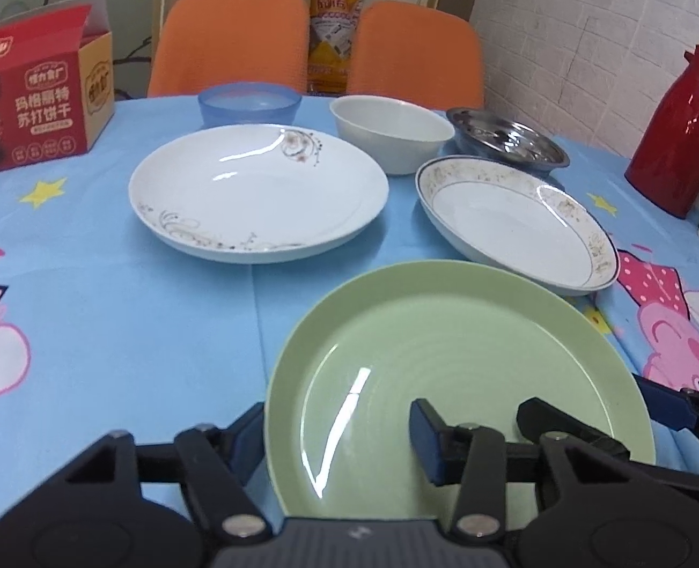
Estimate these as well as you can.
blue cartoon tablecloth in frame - Yes.
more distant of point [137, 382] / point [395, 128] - Point [395, 128].
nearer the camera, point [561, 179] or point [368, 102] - Point [368, 102].
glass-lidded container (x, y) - Not visible.
